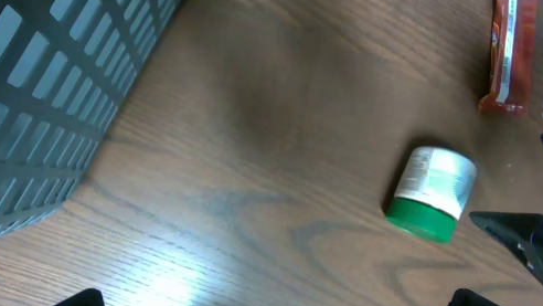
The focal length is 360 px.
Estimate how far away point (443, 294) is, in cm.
40.9
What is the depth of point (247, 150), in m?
0.38
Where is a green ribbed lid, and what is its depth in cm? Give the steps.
Pixel: (416, 218)
Endpoints: (390, 206), (452, 233)
Apparent size = √((452 - 390)² + (233 - 206)²) = 68 px
Physical size ≈ 6.4 cm
Distance = focal length × physical size / apparent size = 360 × 6.4 / 68 = 33.9 cm
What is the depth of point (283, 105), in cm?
39.1
